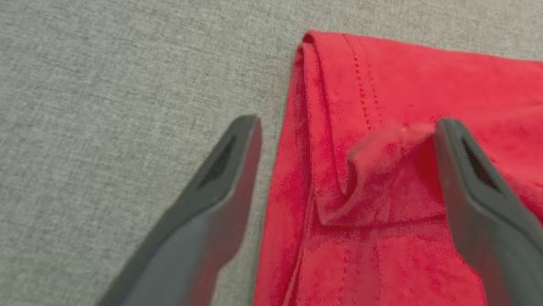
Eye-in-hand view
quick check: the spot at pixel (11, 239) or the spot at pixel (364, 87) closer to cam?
spot at pixel (11, 239)

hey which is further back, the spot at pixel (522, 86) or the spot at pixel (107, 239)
spot at pixel (522, 86)

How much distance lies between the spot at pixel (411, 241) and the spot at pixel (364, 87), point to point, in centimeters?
5.3

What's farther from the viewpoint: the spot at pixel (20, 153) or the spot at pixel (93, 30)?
spot at pixel (93, 30)

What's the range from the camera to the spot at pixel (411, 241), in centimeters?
14.0

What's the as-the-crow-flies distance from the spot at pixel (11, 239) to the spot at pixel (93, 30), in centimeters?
7.2

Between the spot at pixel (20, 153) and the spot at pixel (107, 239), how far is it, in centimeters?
3.6

